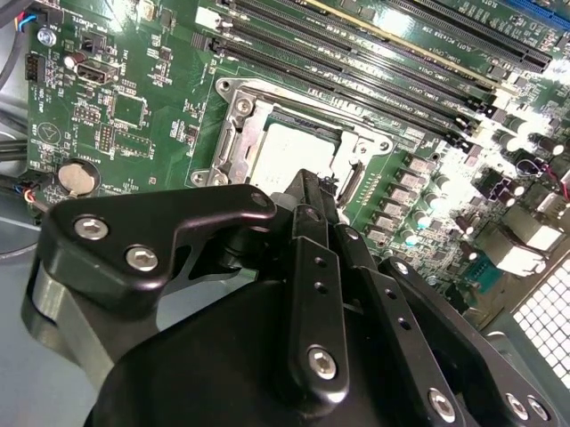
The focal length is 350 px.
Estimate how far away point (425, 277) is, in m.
0.252
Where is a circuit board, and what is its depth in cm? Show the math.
Location: (454, 80)
Opposite edges: (29, 145), (558, 145)
Span in the image = 558 − 29 = 529 px
Physical span ≈ 29.6 cm
Depth = focal length × physical span / span in the image = 350 × 29.6 / 529 = 19.6 cm
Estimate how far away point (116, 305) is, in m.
0.067
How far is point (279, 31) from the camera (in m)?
0.168
